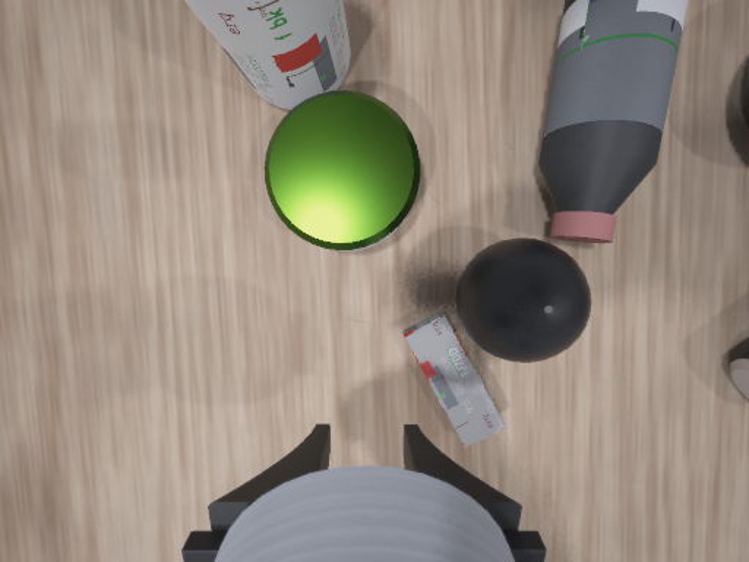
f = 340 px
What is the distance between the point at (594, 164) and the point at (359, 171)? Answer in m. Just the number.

0.116

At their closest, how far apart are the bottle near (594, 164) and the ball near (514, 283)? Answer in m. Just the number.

0.007

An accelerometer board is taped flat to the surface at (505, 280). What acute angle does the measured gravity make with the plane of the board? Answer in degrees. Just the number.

51

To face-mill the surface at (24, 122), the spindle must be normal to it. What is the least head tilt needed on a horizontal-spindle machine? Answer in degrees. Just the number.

90

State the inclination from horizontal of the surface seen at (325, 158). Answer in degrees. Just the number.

0

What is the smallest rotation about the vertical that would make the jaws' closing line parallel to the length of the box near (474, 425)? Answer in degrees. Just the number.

60

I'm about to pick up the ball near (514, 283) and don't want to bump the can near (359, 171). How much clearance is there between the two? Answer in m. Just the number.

0.043

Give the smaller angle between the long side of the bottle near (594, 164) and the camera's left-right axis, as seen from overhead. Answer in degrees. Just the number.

83

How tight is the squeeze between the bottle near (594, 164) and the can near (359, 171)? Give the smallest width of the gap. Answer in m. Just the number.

0.067

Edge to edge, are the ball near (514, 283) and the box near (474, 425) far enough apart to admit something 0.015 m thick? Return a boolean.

false

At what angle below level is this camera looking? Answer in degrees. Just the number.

85

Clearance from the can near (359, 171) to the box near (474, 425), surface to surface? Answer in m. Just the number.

0.057

